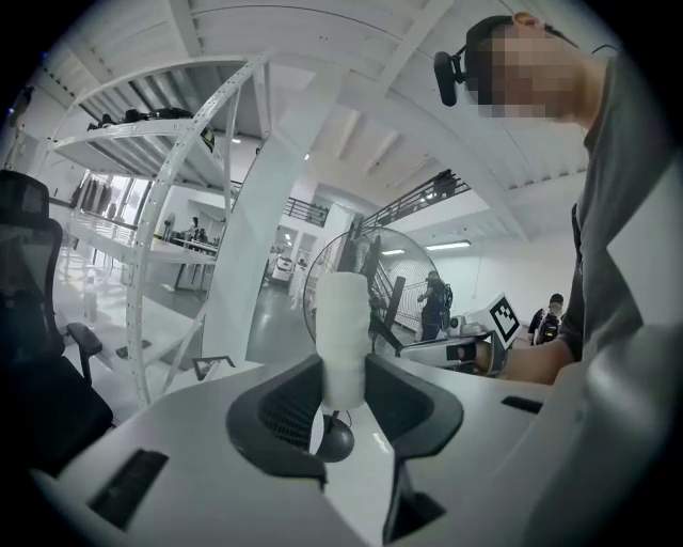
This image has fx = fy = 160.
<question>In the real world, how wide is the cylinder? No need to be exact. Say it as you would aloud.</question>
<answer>Four centimetres</answer>
